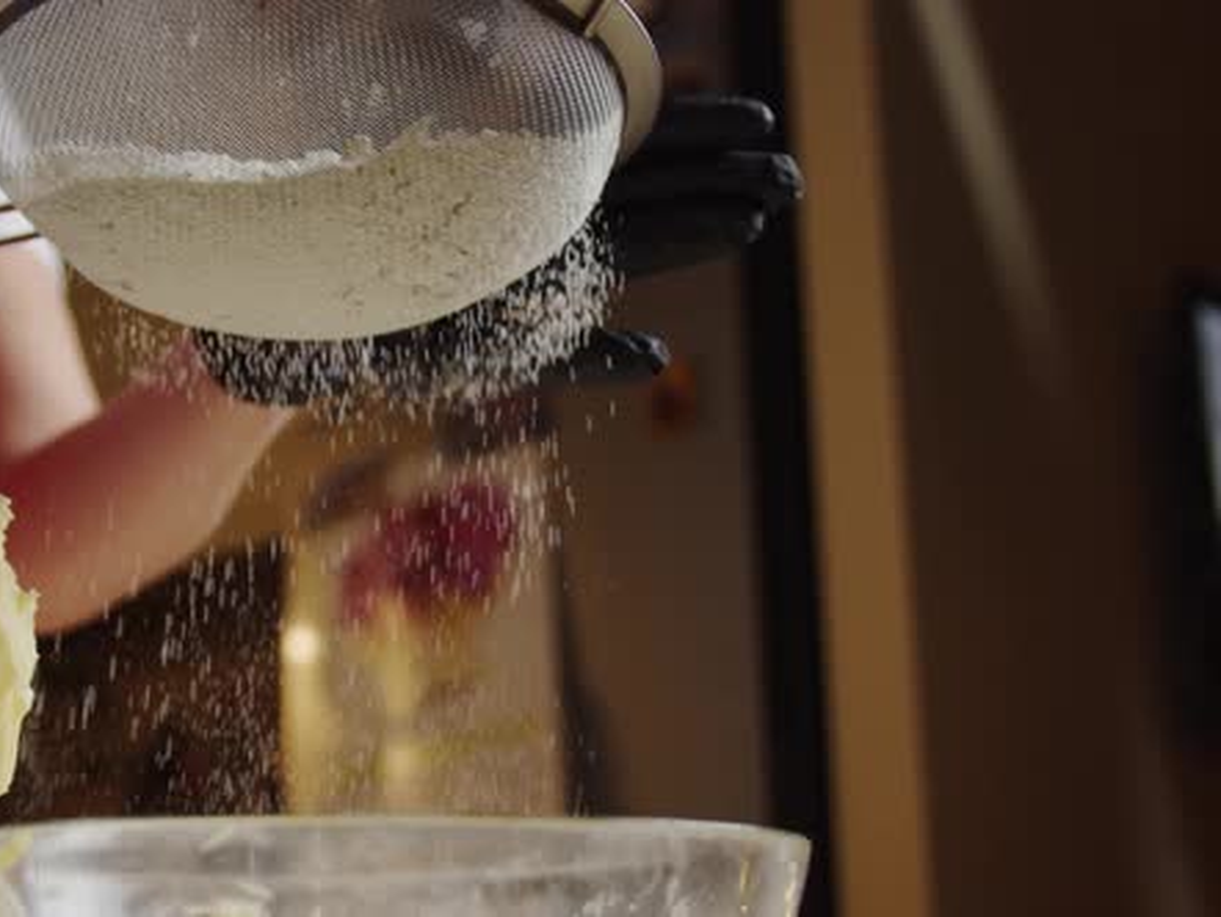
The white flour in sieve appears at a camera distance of 820 mm.
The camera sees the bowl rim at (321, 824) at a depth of 835 mm.
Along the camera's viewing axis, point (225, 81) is 847 mm out.
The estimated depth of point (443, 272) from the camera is 853 mm.
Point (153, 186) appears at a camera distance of 816 mm.
